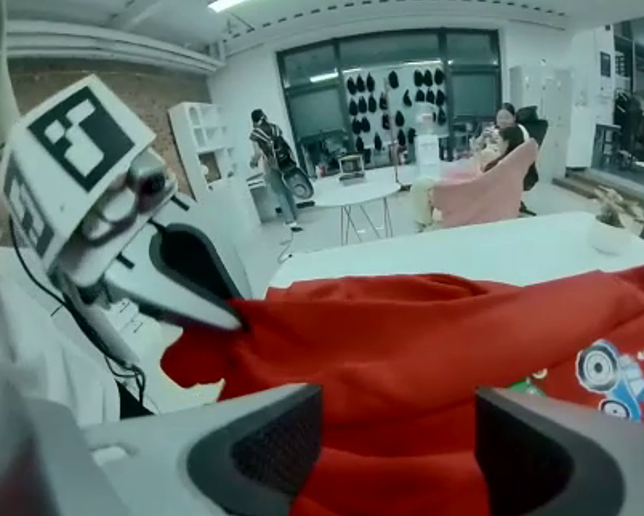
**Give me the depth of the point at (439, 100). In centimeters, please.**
~318.8 cm

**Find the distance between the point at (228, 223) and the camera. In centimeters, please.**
~336.4 cm

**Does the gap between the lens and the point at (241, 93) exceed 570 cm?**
No

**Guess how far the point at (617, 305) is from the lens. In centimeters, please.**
~9.9 cm

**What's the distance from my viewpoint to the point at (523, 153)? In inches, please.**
~42.9 in

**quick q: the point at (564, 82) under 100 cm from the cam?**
No

